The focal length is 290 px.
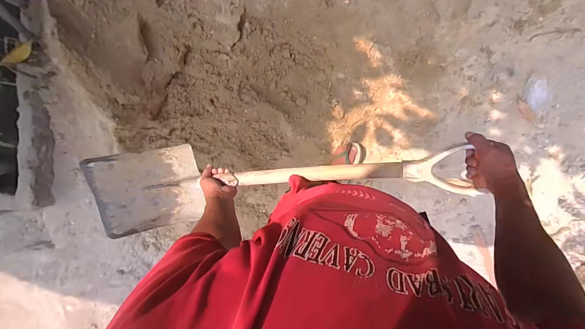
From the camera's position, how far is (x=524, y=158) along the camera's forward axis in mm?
1367

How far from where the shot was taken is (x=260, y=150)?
139.3 centimetres

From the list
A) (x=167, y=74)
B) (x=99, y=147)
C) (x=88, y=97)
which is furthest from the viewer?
(x=99, y=147)

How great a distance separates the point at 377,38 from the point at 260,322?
127.0 cm

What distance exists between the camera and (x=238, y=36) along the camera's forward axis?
1156mm

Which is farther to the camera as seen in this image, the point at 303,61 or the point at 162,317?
the point at 303,61

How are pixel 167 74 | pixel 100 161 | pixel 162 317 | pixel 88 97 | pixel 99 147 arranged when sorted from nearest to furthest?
1. pixel 162 317
2. pixel 100 161
3. pixel 88 97
4. pixel 167 74
5. pixel 99 147

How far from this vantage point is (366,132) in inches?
55.14

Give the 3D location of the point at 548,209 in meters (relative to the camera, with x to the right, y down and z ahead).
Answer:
(1.211, 0.215, 1.367)

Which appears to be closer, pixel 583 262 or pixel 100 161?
pixel 100 161

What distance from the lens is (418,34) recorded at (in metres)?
1.247

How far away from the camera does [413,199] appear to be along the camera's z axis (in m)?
1.456

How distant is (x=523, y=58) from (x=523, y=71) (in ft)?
0.185

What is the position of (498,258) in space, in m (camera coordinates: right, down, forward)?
(0.345, 0.157, 0.483)

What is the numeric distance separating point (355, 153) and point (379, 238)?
3.456 ft

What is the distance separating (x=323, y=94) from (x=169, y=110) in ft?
2.268

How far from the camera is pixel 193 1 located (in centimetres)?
107.2

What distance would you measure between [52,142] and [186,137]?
743mm

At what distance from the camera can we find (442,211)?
1.449 m

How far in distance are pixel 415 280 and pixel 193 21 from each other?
1.158 metres

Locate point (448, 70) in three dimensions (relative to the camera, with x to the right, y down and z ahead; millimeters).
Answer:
(703, -423, 1299)

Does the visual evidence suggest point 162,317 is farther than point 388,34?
No

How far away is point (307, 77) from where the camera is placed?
1297 millimetres
